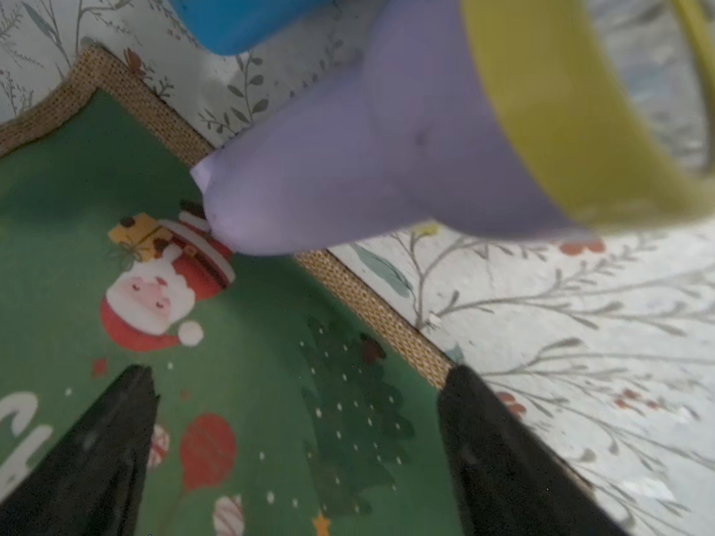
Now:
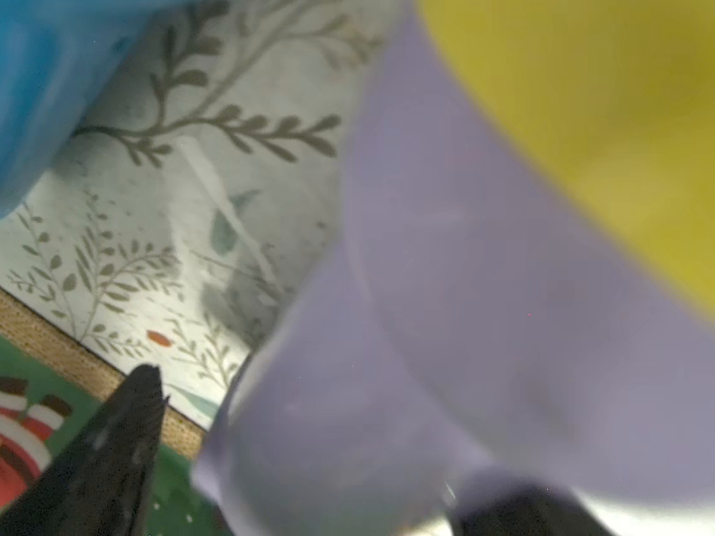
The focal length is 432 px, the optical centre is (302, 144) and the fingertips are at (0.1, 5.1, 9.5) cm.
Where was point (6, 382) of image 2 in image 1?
[193, 205]
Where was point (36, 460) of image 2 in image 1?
[225, 272]
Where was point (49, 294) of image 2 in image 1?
[238, 136]
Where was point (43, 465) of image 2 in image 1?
[231, 278]
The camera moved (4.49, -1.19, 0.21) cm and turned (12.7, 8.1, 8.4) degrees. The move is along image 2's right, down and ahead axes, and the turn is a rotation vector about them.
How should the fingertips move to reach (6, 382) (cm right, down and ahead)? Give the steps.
In image 1: (193, 205)
Lens distortion: small
With the camera's turn undone = (193, 205) rotated by (-12.7, -8.1, -8.4) degrees = (135, 335)
Parallax in x = 135 − 6 = 129 px
Pixels from centre = 135 − 302 = -167 px
Depth = (focal length × move right − pixels from centre × move ahead) / parallax = (432 × 4.49 − (-167) × 0.21) / 129 = (1939.68 − (-35.07)) / 129 = 1974.75 / 129 = 15.3 cm
Right of the camera ≈ -10.5 cm
Down from the camera ≈ 7.9 cm
Offset = (right, down, depth) − fingertips = (-10.5, 7.9, 15.3) − (0.1, 5.1, 9.5) = (-10.6, 2.8, 5.8) cm
Would the fingertips close on that exact spot? no
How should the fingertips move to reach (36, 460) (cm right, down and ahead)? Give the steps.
In image 1: (225, 272)
Lens distortion: small
With the camera's turn undone = (225, 272) rotated by (-12.7, -8.1, -8.4) degrees = (179, 409)
Parallax in x = 179 − 36 = 143 px
Pixels from centre = 179 − 302 = -123 px
Depth = (focal length × move right − pixels from centre × move ahead) / parallax = (432 × 4.49 − (-123) × 0.21) / 143 = (1939.68 − (-25.83)) / 143 = 1965.51 / 143 = 13.7 cm
Right of the camera ≈ -8.4 cm
Down from the camera ≈ 9.4 cm
Offset = (right, down, depth) − fingertips = (-8.4, 9.4, 13.7) − (0.1, 5.1, 9.5) = (-8.5, 4.3, 4.2) cm
Would the fingertips close on that exact spot? no
